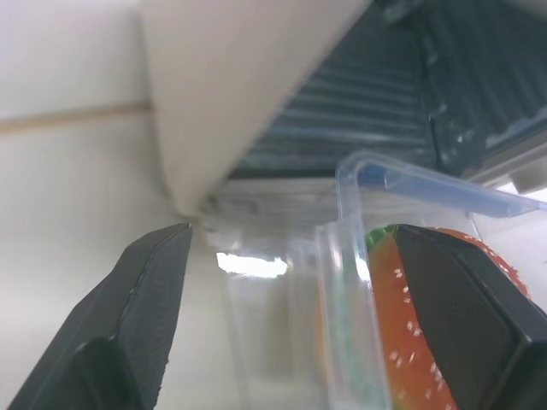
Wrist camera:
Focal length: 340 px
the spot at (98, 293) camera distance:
2.5 inches
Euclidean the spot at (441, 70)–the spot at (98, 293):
13.3 inches
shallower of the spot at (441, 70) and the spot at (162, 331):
The spot at (162, 331)
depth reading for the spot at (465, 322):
2.6 inches
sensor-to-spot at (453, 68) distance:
11.9 inches
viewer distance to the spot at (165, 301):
3.0 inches
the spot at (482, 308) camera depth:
2.5 inches
